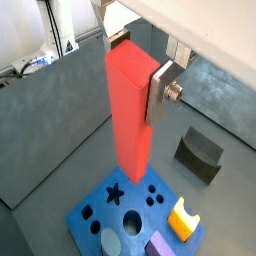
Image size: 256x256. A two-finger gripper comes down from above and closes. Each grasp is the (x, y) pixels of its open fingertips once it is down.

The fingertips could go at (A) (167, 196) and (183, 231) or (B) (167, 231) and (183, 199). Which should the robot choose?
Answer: B

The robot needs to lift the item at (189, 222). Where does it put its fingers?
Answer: [[173, 196], [191, 250]]

